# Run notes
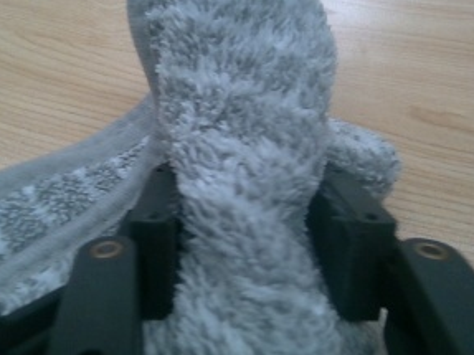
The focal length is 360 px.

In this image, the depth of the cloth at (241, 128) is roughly 3.2 inches.
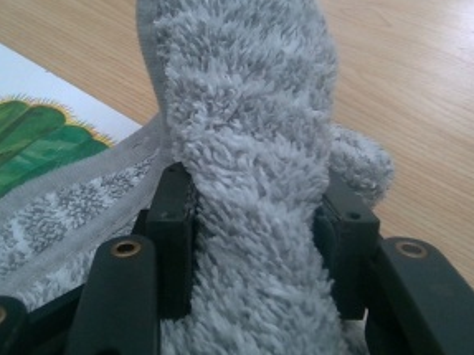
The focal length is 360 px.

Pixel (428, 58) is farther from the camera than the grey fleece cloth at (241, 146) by 4.4 inches.
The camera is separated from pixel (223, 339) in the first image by 2.8 inches.
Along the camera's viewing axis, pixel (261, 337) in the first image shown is 2.8 inches out.
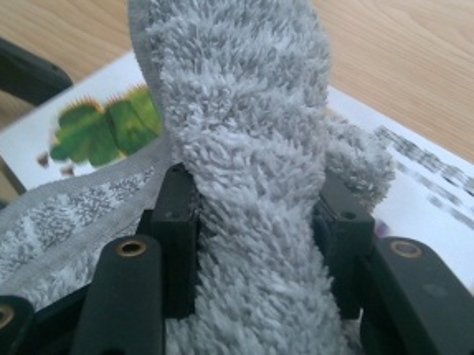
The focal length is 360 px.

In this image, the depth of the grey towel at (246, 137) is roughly 3.4 inches.
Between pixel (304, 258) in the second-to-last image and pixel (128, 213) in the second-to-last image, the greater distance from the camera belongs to pixel (128, 213) in the second-to-last image.
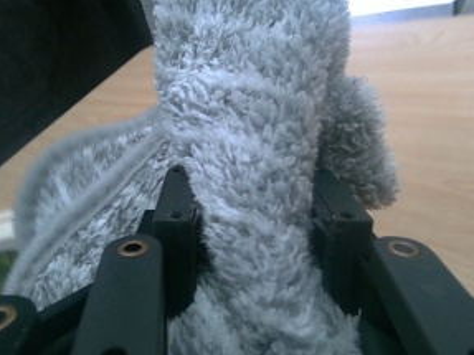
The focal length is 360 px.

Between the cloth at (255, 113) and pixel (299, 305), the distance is 1.7 inches.
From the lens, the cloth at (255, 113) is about 3.2 inches away.
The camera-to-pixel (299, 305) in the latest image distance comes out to 3.0 inches.
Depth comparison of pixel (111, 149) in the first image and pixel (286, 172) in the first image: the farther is pixel (111, 149) in the first image.
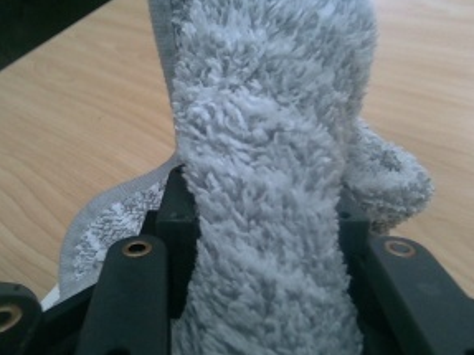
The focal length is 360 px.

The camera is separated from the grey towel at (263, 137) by 2.9 inches.
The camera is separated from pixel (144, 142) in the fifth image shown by 10.5 inches.
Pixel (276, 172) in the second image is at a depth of 3.3 inches.
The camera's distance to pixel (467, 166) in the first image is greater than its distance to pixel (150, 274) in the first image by 2.3 inches.
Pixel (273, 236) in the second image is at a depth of 3.0 inches.
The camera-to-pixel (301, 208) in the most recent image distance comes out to 2.9 inches.
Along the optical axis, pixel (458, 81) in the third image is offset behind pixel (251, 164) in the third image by 3.9 inches.
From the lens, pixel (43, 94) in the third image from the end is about 6.9 inches away.
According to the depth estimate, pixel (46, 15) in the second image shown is 8.4 inches from the camera.
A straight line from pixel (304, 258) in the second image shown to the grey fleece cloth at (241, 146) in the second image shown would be 1.1 inches long.
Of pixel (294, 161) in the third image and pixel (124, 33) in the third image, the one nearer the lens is pixel (294, 161) in the third image.
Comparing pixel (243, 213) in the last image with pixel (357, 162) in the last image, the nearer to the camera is pixel (243, 213) in the last image.
